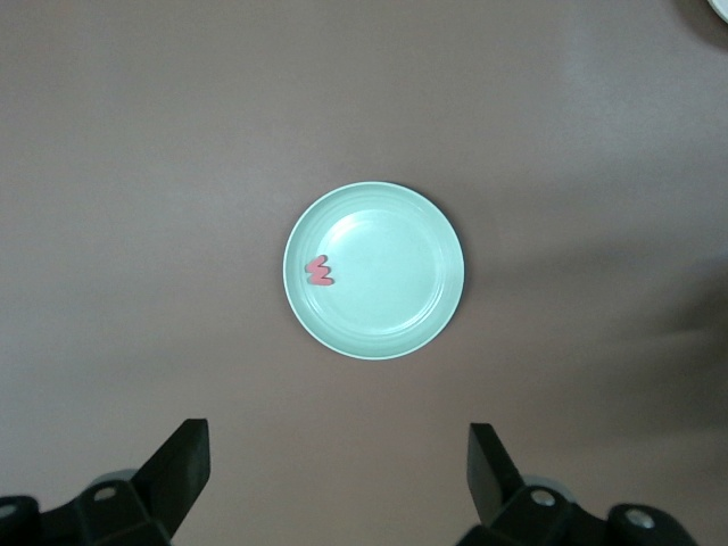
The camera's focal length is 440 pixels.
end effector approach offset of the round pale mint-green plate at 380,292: 14 inches
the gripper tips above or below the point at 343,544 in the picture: above
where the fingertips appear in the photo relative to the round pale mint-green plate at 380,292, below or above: below
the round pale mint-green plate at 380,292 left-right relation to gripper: right
